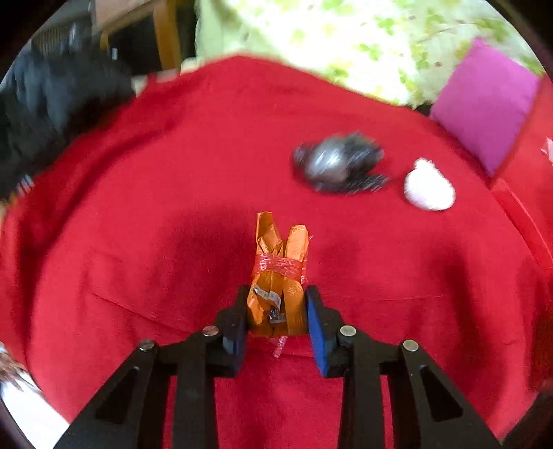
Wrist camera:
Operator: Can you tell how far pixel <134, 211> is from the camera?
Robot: It's 212 mm away.
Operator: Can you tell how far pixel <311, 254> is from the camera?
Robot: It's 182 mm away.
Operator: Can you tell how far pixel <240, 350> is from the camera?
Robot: It's 75 mm away.
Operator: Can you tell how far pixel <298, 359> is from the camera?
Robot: It's 131 mm away.
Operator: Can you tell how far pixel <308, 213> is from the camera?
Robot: It's 206 mm away.
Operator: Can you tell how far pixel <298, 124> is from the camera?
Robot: It's 312 mm away.
